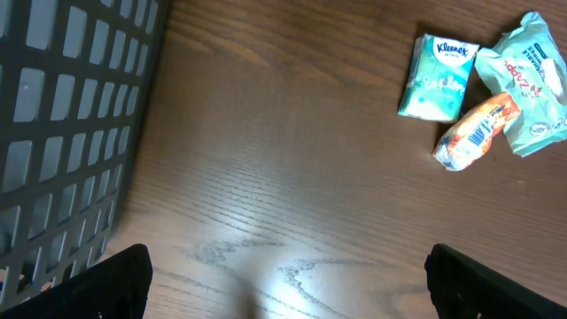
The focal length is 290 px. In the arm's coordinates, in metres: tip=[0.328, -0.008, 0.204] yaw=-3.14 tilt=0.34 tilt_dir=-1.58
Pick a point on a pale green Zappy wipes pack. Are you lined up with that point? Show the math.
Pale green Zappy wipes pack: at (520, 66)
Spot straight below the gripper: (284, 169)
Error right in the image ≈ 0.210 m
Error up in the image ≈ 0.101 m
Image right, in the arm's axes = (cos(yaw), sin(yaw)) = (cos(-3.14), sin(-3.14)) = (-1.000, -0.002)
Image up, in the arm's axes = (-sin(yaw), cos(yaw)) = (0.002, -1.000)
Move = error right × image right + error up × image up = 0.210 × (-1.000, -0.002) + 0.101 × (0.002, -1.000) = (-0.210, -0.101) m
Target = tip + move = (0.328, -0.008) + (-0.210, -0.101) = (0.118, -0.109) m
Distance to move = √((-0.210)² + (-0.101)²) = 0.233 m
Lined up (within 0.02 m)? 0.233 ≥ 0.02, so no
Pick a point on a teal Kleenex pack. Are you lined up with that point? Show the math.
Teal Kleenex pack: at (444, 56)
Spot straight below the gripper: (284, 169)
Error right in the image ≈ 0.143 m
Error up in the image ≈ 0.110 m
Image right, in the arm's axes = (cos(yaw), sin(yaw)) = (cos(-3.14), sin(-3.14)) = (-1.000, -0.002)
Image up, in the arm's axes = (-sin(yaw), cos(yaw)) = (0.002, -1.000)
Move = error right × image right + error up × image up = 0.143 × (-1.000, -0.002) + 0.110 × (0.002, -1.000) = (-0.143, -0.110) m
Target = tip + move = (0.328, -0.008) + (-0.143, -0.110) = (0.185, -0.118) m
Distance to move = √((-0.143)² + (-0.110)²) = 0.180 m
Lined up (within 0.02 m)? 0.180 ≥ 0.02, so no
